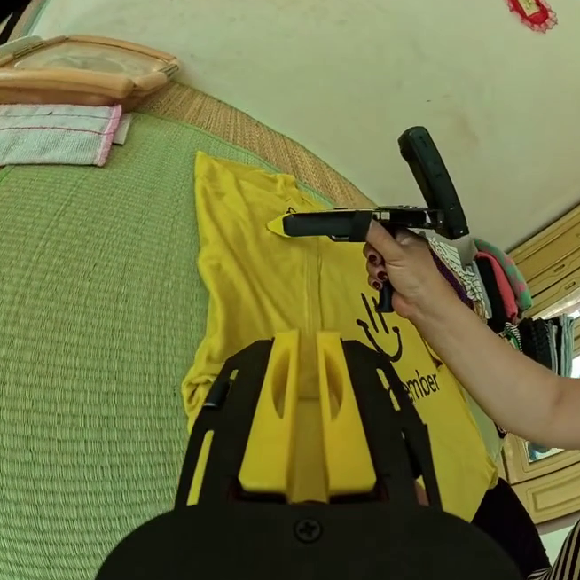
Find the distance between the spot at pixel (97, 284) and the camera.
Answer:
The spot at pixel (97, 284) sits about 185 mm away.
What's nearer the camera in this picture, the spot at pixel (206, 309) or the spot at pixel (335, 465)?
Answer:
The spot at pixel (335, 465), by the look of it.
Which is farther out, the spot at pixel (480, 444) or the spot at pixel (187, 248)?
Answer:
Probably the spot at pixel (480, 444).
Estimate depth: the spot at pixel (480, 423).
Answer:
571 mm or so.
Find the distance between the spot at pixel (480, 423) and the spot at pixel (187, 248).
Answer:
approx 908 mm
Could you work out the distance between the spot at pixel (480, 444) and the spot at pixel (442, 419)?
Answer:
Roughly 242 mm in a straight line.
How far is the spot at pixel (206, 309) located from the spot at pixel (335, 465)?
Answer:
~213 mm
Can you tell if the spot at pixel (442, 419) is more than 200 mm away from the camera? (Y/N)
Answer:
Y
